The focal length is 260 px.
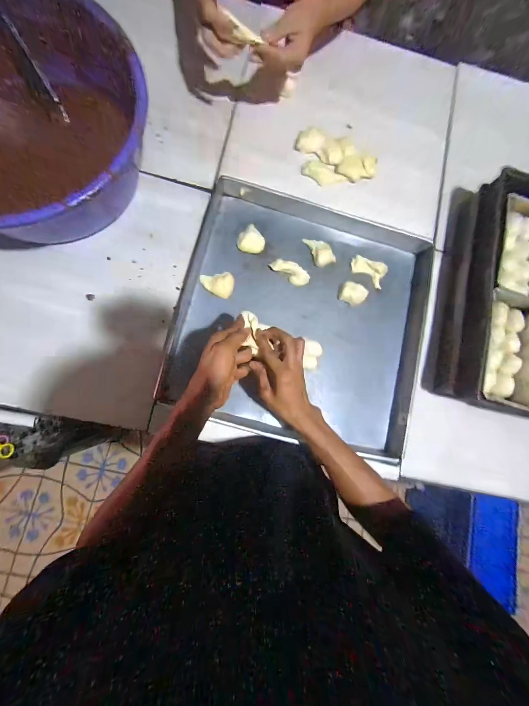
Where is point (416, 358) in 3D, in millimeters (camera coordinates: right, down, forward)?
(302, 11, 523)

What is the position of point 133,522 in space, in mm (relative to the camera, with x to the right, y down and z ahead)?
(-179, 231, 359)

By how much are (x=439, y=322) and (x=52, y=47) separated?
0.873 m

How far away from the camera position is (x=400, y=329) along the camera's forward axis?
57.2 centimetres

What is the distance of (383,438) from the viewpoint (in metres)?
0.530

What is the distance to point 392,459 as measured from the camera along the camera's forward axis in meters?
0.493

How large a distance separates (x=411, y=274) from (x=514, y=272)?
186 mm

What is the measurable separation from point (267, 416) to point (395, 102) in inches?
28.43

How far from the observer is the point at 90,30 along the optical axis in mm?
454

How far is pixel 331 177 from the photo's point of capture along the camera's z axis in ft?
1.960

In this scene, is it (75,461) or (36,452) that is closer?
(36,452)

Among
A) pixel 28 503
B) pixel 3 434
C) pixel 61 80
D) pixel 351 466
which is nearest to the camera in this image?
pixel 351 466

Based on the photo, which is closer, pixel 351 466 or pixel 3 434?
pixel 351 466

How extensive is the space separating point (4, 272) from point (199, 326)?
0.382m

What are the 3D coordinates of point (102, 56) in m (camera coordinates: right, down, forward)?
(-0.294, -0.539, 0.479)

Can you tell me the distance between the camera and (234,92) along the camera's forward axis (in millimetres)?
604

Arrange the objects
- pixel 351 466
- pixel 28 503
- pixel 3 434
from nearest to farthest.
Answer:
pixel 351 466
pixel 3 434
pixel 28 503

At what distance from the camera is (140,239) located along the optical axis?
519mm

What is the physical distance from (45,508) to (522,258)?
194.3 centimetres

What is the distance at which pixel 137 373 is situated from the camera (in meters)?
0.522

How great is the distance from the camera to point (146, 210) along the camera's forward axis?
52.3cm

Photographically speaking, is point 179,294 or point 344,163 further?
point 344,163
